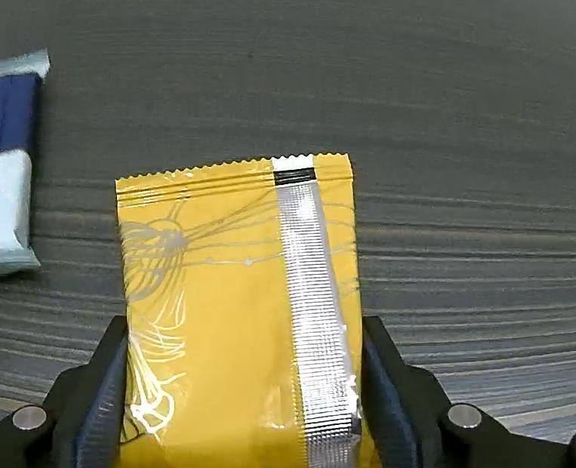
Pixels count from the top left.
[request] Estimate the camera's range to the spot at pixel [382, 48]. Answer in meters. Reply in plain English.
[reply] 0.259m or so.
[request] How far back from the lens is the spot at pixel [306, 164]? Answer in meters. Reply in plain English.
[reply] The depth is 0.117m.
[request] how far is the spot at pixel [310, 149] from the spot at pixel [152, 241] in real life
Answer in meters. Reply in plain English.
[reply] Roughly 0.105m.
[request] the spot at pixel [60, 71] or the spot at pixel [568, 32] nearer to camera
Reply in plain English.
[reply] The spot at pixel [60, 71], I think.
